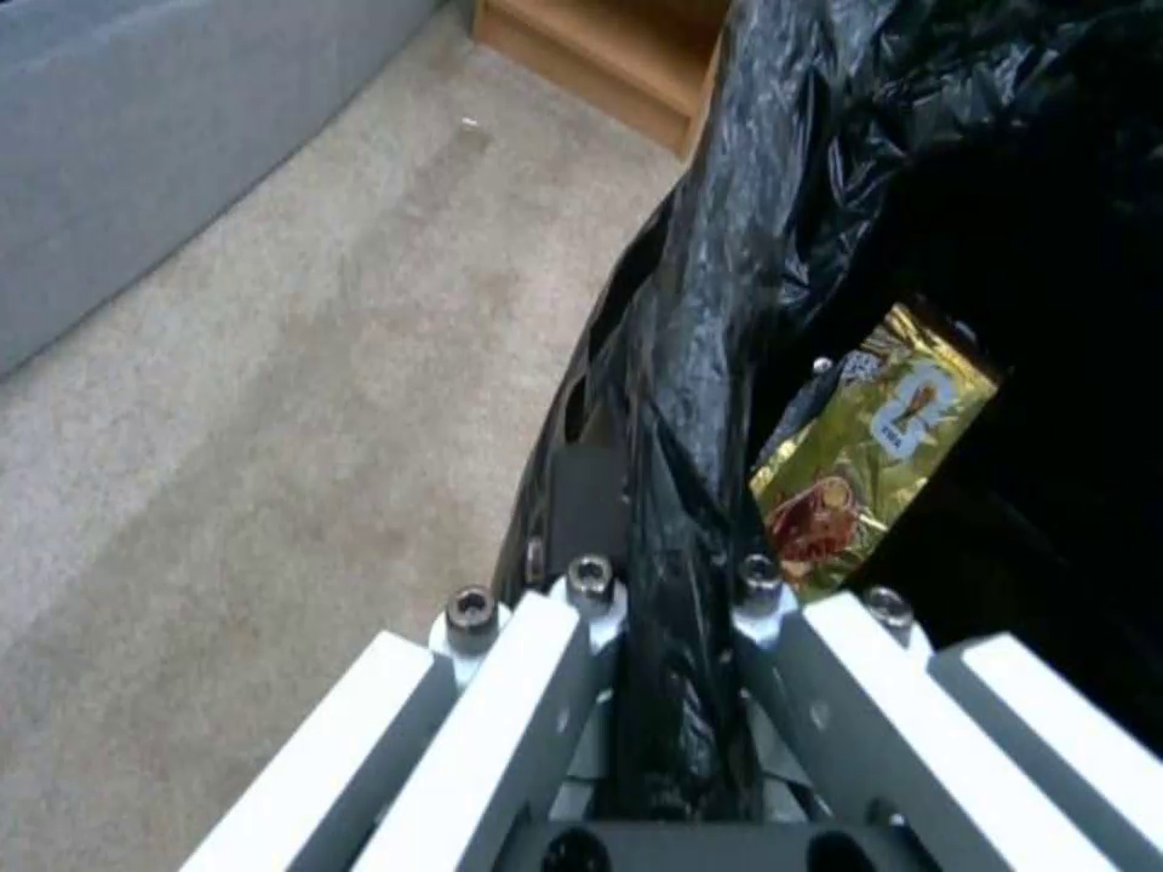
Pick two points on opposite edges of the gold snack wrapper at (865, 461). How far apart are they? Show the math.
Real size ~ 4.7 cm
Edge pixels: (813, 420), (912, 499)
Size in the image = sqrt((912 - 813)**2 + (499 - 420)**2) = 127 px
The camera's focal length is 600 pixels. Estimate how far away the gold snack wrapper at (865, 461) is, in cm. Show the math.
Distance = focal length * real size / size in the image = 600 * 4.7 / 127 = 22.2 cm
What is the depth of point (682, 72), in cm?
100.4
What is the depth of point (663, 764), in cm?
9.1
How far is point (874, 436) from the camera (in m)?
0.231
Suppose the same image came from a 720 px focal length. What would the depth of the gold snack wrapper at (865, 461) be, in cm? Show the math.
Distance = focal length * real size / size in the image = 720 * 4.7 / 127 = 26.6 cm
